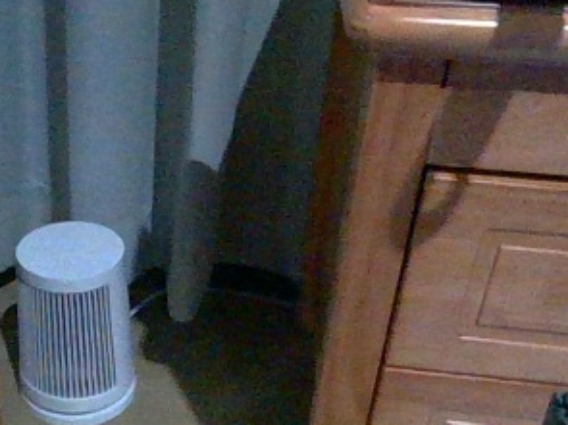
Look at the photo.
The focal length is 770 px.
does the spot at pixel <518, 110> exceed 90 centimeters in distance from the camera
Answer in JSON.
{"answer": false}
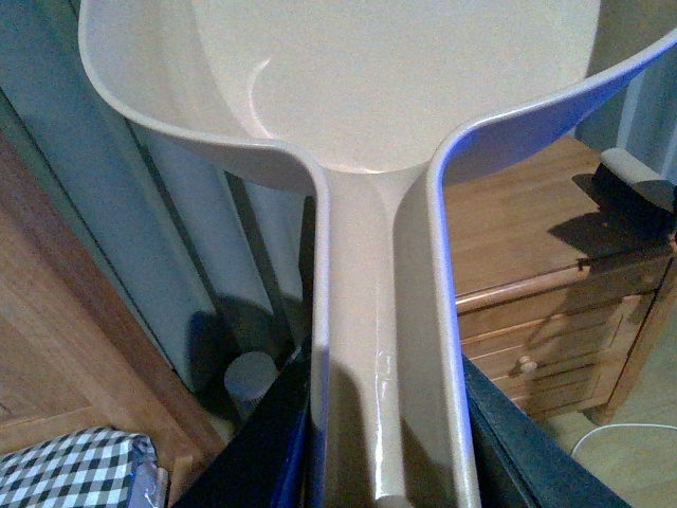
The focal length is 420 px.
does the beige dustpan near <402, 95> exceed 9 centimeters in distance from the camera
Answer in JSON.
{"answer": true}
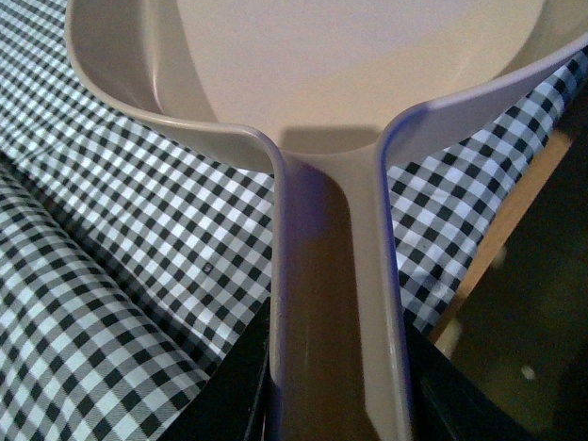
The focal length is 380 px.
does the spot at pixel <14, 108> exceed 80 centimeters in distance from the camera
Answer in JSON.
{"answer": false}
